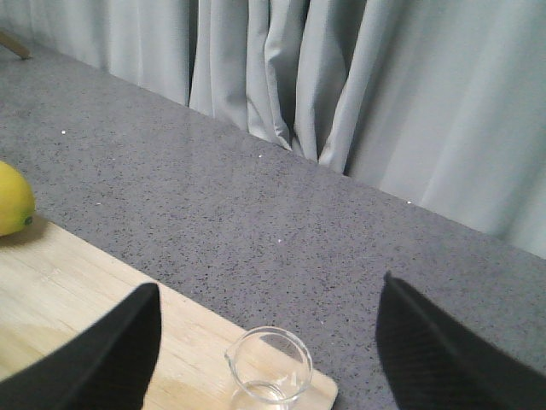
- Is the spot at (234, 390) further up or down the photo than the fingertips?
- down
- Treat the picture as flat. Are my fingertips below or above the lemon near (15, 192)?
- below
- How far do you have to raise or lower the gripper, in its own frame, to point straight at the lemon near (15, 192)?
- down: 5.0 cm
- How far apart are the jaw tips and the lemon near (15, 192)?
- ~32.1 cm
